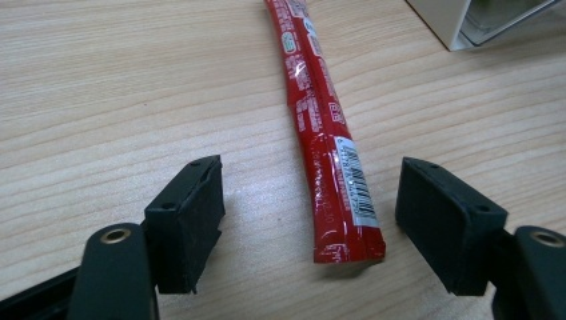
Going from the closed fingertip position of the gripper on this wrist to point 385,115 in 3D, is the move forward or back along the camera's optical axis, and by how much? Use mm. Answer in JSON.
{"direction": "forward", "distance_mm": 19}

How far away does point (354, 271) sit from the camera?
0.099m

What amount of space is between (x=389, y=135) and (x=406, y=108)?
0.019 meters

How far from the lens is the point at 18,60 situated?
0.474ft

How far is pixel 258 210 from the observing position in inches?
4.30

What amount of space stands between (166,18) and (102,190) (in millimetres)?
106

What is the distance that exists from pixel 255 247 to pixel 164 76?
0.311ft

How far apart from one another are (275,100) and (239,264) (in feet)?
0.243

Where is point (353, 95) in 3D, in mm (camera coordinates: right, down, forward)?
(33, -31, 138)

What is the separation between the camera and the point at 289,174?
0.117 m

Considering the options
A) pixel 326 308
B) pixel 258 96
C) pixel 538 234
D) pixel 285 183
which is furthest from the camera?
pixel 258 96

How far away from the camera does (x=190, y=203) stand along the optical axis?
0.069 m

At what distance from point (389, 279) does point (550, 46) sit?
0.161m

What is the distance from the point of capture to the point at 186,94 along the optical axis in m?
0.136

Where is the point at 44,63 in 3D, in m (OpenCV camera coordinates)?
(-0.120, -0.049, 0.144)

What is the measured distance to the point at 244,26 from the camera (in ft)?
0.529

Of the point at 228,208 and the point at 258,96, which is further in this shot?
the point at 258,96

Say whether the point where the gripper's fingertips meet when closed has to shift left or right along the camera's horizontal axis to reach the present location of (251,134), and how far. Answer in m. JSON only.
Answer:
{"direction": "left", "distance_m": 0.023}

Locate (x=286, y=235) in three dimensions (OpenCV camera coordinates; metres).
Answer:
(0.001, 0.027, 0.105)

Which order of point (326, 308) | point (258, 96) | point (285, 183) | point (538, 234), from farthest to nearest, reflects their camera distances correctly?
point (258, 96) → point (285, 183) → point (326, 308) → point (538, 234)

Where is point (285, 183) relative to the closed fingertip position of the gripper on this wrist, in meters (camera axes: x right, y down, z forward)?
(-0.009, 0.002, 0.001)

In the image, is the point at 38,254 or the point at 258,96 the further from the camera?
the point at 258,96

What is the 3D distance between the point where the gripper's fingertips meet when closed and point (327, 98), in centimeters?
3.4

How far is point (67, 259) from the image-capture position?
0.099 metres

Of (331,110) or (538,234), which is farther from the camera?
(331,110)

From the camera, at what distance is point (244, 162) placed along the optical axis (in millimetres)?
119

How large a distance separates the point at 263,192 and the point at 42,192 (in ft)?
0.279
